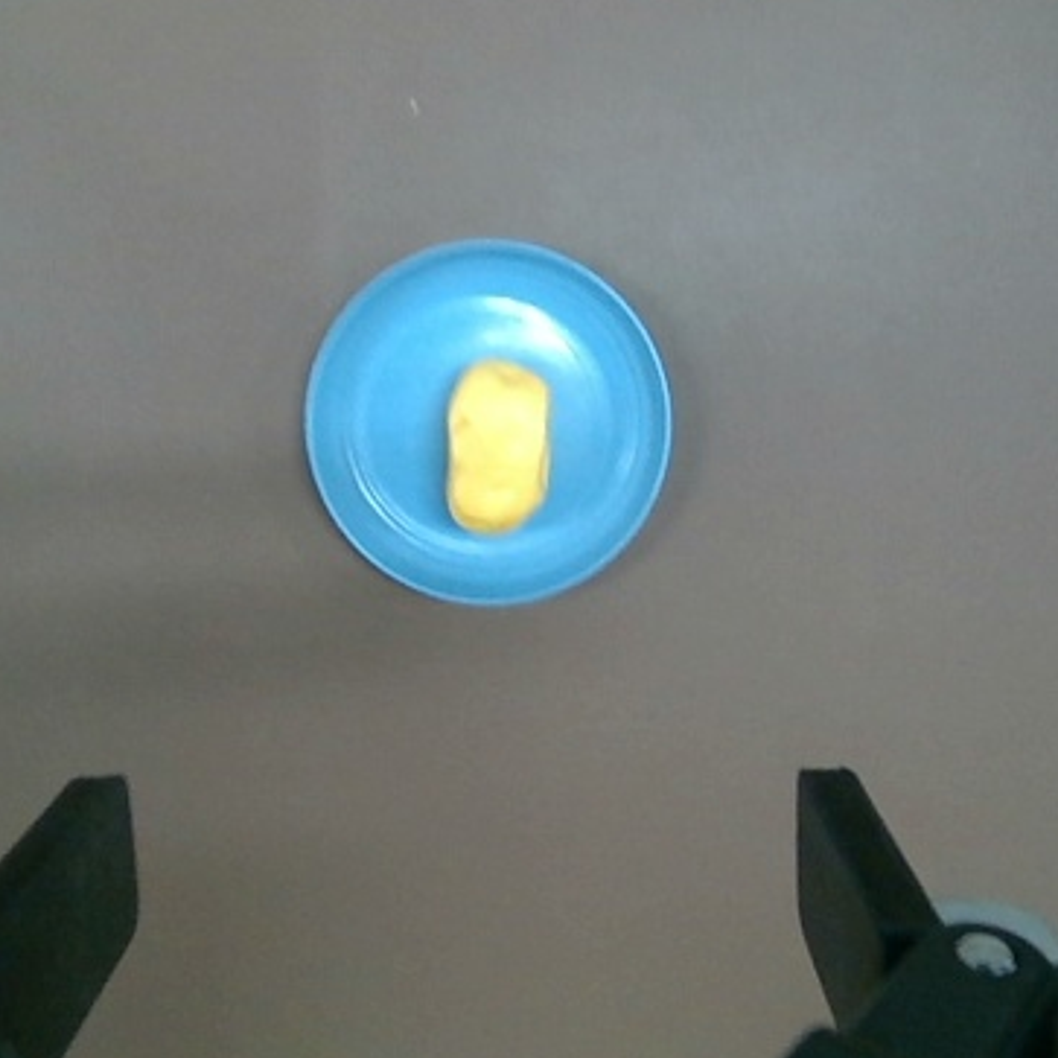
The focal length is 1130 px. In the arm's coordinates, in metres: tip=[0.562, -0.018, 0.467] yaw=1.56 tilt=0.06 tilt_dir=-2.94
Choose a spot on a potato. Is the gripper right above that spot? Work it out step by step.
Potato: pixel (496, 450)
Spot straight below the gripper: (522, 450)
Error right in the picture ~ -0.013 m
Error up in the picture ~ 0.000 m
Picture right, in the arm's axes = (cos(yaw), sin(yaw)) = (cos(1.56), sin(1.56)) = (0.011, 1.000)
Picture up, in the arm's axes = (-sin(yaw), cos(yaw)) = (-1.000, 0.011)
Move = error right * picture right + error up * picture up = -0.013 * (0.011, 1.000) + 0.000 * (-1.000, 0.011) = (0.000, -0.013) m
Goal = tip + move = (0.562, -0.018) + (0.000, -0.013) = (0.562, -0.031) m
Distance to move = sqrt(0.000**2 + (-0.013)**2) = 0.013 m
Lined up (within 0.02 m)? 0.013 < 0.02, so yes
